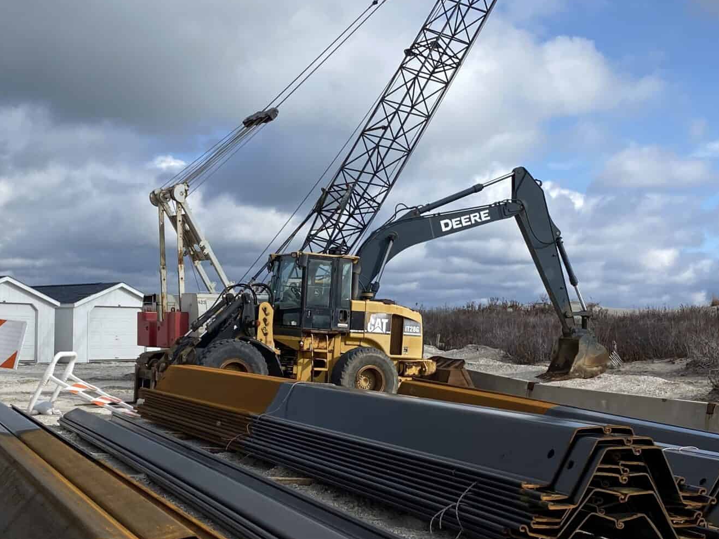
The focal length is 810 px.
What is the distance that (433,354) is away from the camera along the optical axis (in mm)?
31402

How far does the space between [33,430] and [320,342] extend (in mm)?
6893

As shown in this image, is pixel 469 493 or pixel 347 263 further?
pixel 347 263

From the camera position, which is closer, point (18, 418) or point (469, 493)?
point (469, 493)

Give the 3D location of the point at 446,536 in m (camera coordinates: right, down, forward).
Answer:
(0.67, 2.09, 6.26)

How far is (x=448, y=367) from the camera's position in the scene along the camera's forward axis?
15.9 meters

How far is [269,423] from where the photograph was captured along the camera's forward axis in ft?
30.1

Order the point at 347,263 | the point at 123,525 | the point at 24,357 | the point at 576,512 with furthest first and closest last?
the point at 24,357, the point at 347,263, the point at 576,512, the point at 123,525

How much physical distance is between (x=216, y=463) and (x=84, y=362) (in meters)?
24.3

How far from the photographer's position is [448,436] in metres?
6.86

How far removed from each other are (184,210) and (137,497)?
2022 centimetres

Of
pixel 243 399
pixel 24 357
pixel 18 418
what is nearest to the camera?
pixel 18 418

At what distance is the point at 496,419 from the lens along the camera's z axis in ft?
21.6

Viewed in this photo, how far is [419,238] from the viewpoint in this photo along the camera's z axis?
1682 centimetres

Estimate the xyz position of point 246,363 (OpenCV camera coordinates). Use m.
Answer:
(-1.77, 1.48, 12.42)

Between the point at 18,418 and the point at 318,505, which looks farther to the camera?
the point at 18,418

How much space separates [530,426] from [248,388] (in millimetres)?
4733

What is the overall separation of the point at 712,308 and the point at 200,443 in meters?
22.5

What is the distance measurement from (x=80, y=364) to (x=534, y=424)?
25844mm

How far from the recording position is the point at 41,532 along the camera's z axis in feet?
13.2

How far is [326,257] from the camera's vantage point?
13385mm

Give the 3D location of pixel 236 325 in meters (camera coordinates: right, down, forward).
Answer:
(-2.11, 0.97, 13.62)

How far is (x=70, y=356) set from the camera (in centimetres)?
1210
